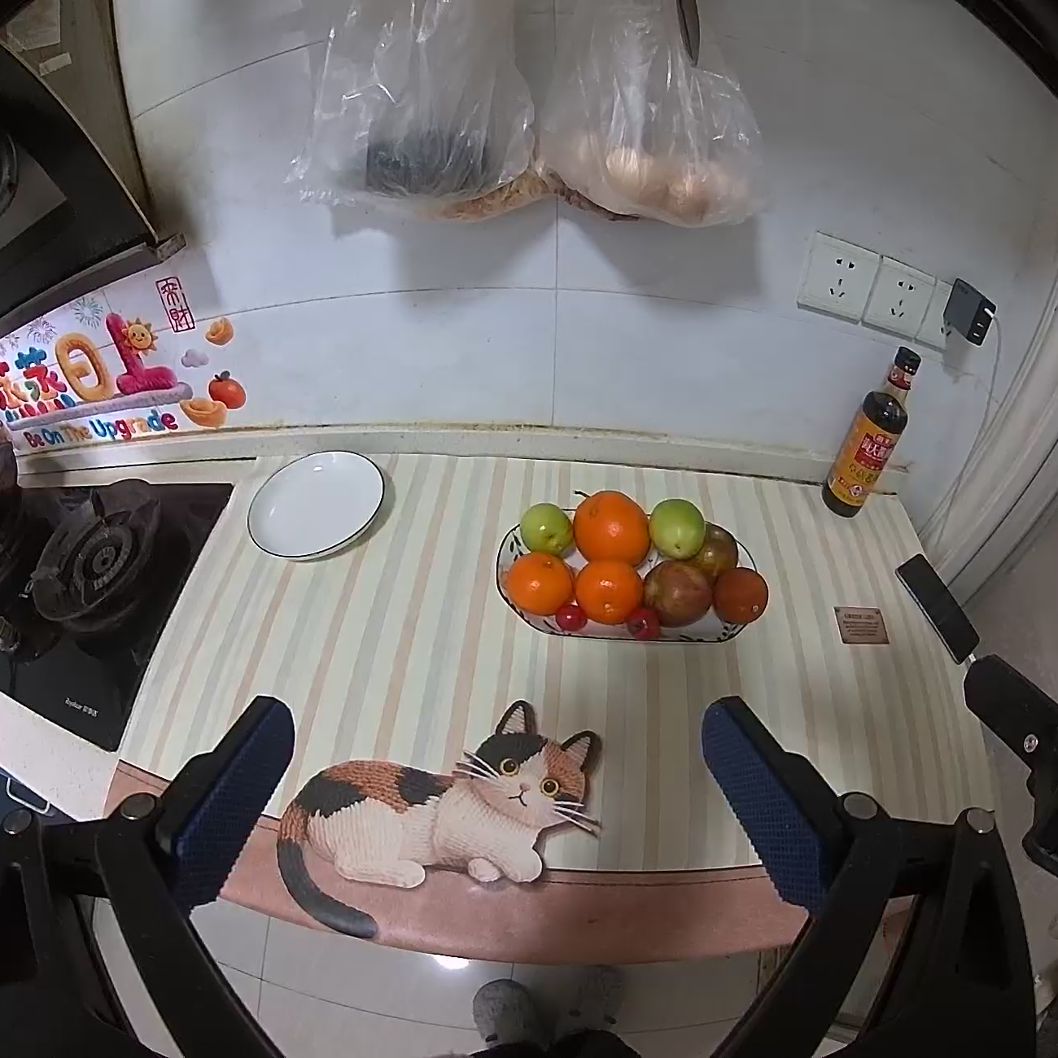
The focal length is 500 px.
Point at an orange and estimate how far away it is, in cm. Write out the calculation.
Pixel: (611, 526)
Opposite edges: (573, 523), (648, 531)
Apparent size = √((648 - 573)² + (531 - 523)²) = 75 px
Physical size ≈ 7.3 cm
Distance from the camera = focal length × physical size / apparent size = 500 × 7.3 / 75 = 48.7 cm
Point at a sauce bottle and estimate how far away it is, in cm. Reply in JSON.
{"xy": [878, 427], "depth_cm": 44.2}
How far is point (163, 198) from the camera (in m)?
0.356
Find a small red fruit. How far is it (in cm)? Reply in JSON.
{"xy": [570, 618], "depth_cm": 44.4}
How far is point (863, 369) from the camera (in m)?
0.451
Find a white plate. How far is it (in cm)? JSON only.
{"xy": [326, 497], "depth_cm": 59.3}
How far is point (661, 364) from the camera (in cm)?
50.8
